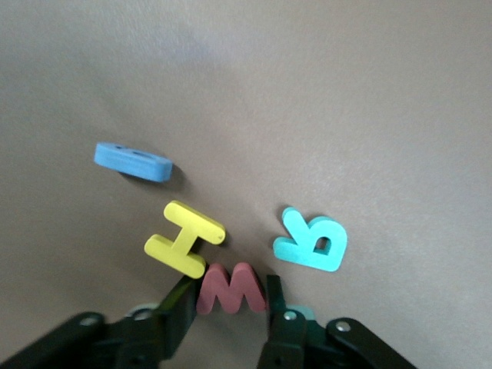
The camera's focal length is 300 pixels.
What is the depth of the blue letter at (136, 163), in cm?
12.2
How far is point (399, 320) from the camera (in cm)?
15.9
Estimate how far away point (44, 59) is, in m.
0.133
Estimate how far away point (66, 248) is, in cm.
14.7
